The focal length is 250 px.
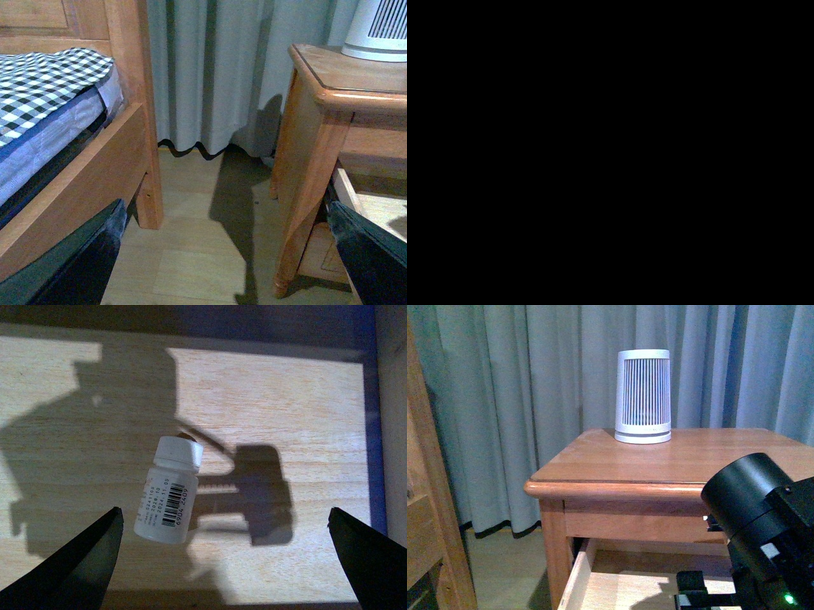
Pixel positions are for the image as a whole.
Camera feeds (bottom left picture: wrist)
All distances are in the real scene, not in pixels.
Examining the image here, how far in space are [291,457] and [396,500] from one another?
7.0 cm

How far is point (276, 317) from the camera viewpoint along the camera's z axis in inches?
6.70

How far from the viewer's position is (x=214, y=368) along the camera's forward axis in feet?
0.53

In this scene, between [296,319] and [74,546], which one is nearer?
[74,546]

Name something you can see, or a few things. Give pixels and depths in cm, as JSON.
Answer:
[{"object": "drawer", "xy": [287, 400], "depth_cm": 16.5}]

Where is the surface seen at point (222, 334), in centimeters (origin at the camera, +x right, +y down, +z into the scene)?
(1.2, -8.3, 16.6)

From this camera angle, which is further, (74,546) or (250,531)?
(250,531)

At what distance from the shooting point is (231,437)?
0.16 meters

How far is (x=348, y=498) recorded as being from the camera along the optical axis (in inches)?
6.44

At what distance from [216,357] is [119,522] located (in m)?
0.12

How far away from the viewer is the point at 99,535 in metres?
0.08

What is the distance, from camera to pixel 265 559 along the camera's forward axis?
0.525 feet

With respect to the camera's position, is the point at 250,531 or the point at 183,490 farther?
the point at 250,531

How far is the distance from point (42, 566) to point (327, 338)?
0.656 feet

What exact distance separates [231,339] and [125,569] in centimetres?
16.2

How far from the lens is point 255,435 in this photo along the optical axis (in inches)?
6.37

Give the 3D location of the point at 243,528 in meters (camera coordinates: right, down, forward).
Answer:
(0.025, 0.043, 0.160)

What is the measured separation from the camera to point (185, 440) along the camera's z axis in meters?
0.14
